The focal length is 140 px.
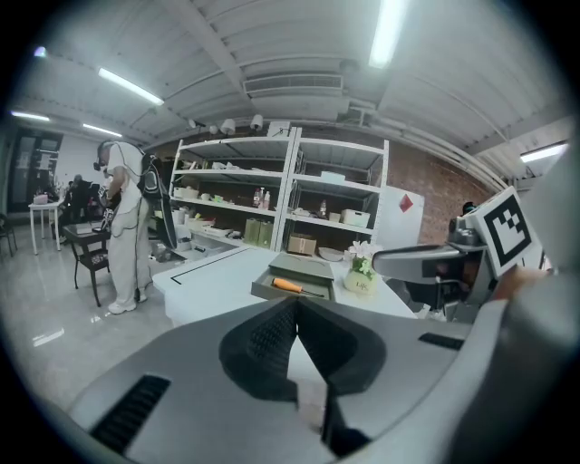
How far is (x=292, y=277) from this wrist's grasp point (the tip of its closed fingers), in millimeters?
393

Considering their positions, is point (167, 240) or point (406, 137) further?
point (406, 137)

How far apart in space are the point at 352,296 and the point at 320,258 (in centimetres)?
105.3

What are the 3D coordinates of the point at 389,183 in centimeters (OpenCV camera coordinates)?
(146.1, -71.8, 174.3)

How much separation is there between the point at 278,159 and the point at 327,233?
4.425ft

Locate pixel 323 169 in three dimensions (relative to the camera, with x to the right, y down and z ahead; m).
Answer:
(0.475, -0.914, 1.906)

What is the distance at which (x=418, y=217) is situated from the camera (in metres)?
1.171

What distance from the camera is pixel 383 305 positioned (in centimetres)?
37.9

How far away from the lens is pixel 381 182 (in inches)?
46.46

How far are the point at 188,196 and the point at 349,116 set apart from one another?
8.827ft

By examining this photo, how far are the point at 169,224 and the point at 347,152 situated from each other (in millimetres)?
1959

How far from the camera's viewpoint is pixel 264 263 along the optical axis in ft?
2.043

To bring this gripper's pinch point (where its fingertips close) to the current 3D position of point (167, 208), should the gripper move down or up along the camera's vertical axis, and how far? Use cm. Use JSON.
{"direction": "up", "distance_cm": 25.2}

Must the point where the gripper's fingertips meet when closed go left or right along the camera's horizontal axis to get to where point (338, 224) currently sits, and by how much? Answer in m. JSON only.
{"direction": "right", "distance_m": 0.458}

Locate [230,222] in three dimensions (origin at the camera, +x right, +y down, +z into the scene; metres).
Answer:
(-1.079, -0.153, 2.280)

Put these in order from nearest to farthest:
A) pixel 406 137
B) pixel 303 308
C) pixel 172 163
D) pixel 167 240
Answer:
pixel 303 308 → pixel 167 240 → pixel 406 137 → pixel 172 163

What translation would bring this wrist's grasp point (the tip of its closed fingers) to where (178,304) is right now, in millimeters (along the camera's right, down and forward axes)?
(-274, 117, 132)

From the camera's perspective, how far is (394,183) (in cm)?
172.3

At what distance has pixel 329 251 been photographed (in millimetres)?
1631

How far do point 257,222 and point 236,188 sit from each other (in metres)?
1.098

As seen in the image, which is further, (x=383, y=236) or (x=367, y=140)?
(x=367, y=140)

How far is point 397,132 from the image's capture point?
144.0 centimetres

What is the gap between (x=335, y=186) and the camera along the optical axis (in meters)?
1.397

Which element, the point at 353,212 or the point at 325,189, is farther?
the point at 325,189

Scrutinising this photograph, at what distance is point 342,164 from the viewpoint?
1787mm

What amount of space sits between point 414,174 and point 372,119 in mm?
1073

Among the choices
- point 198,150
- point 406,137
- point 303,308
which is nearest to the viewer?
point 303,308
